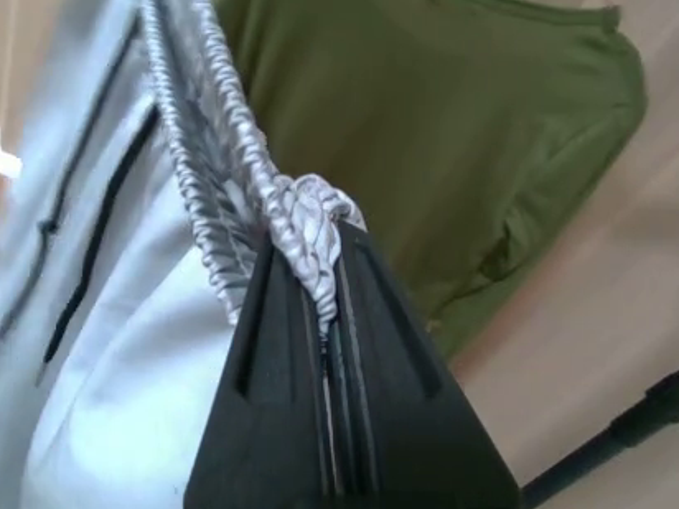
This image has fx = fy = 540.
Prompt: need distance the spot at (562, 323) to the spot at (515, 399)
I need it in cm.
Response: Looks like 16.4 cm.

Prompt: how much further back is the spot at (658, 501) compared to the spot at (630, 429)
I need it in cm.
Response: About 22.6 cm further away.

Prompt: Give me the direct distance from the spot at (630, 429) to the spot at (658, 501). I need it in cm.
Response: Best guess: 32.5 cm.

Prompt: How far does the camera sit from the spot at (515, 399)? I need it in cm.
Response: Somewhere near 88.6 cm.

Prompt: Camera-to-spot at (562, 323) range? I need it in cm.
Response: Roughly 79.8 cm from the viewpoint.

